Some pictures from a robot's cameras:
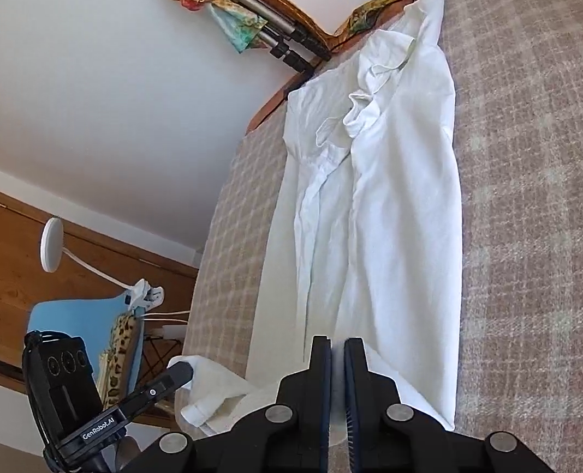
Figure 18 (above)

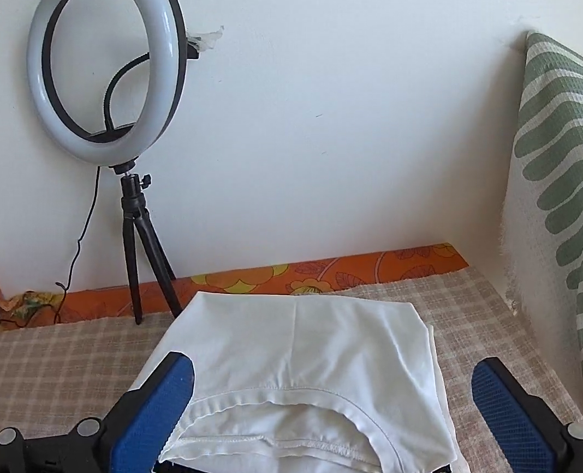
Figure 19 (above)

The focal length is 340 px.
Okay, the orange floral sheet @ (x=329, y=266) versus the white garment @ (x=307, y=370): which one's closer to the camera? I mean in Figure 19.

The white garment is closer.

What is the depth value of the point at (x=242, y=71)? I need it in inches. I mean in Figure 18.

Maybe 24.2 in.

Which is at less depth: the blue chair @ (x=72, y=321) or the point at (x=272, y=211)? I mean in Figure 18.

The closer one is the point at (x=272, y=211).

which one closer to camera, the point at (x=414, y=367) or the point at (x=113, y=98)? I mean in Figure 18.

Looks like the point at (x=414, y=367).

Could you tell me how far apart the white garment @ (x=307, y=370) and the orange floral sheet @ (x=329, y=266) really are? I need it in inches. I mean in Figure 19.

Close to 11.2 in.

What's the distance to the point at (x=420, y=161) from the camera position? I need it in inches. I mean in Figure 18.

Somewhere near 8.4 in.

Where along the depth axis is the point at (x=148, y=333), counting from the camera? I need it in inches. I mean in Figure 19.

Roughly 16.7 in from the viewpoint.

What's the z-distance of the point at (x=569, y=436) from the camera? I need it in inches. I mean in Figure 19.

Close to 1.8 in.

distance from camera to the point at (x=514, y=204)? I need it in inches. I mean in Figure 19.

Around 17.2 in.

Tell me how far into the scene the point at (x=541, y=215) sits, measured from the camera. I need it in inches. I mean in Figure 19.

15.3 in, roughly.

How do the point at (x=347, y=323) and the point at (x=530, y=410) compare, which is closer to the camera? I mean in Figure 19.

The point at (x=530, y=410), I think.

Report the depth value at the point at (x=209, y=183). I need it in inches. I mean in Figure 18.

Somewhere near 43.0 in.

